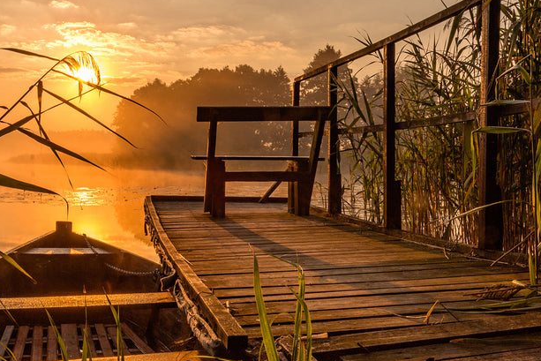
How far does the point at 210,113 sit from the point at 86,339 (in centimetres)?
471

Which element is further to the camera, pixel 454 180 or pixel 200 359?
pixel 454 180

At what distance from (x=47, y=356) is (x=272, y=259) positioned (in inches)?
75.7

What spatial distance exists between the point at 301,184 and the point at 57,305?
354 cm

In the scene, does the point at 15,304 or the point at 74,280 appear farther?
the point at 74,280

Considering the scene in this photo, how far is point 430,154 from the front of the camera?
461cm

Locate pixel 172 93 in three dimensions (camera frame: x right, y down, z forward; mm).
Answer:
(-8478, -7511, 50006)

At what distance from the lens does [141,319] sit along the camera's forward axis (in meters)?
4.86

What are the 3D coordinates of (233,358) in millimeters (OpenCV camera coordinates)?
(-130, 624, 1960)

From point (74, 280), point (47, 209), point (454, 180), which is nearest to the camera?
point (454, 180)

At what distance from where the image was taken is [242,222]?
5.57m

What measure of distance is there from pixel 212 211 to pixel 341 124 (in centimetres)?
163

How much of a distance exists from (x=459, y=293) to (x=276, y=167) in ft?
81.5

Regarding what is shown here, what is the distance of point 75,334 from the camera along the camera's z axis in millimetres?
4498

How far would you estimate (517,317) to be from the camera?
2.15m

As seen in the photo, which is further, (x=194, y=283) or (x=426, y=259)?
(x=426, y=259)

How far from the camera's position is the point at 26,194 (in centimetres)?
2224

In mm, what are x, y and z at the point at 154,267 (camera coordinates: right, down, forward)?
(-1248, 938, 6065)

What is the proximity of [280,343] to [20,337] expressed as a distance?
341cm

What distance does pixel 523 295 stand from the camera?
2.38 m

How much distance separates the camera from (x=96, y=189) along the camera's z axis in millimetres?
25772

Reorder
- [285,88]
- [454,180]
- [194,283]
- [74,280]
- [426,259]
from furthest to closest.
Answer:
[285,88], [74,280], [454,180], [426,259], [194,283]

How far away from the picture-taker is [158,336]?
172 inches
